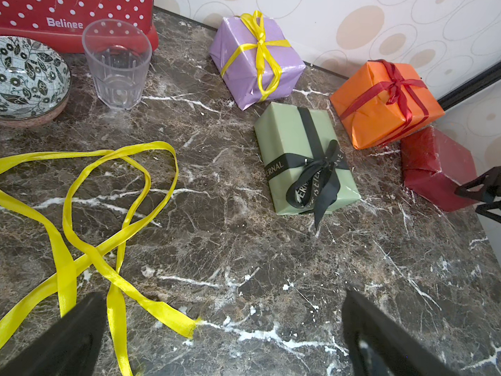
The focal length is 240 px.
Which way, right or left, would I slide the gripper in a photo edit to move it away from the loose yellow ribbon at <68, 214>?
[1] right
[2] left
[1]
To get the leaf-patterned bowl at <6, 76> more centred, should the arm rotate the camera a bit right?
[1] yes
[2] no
[2]
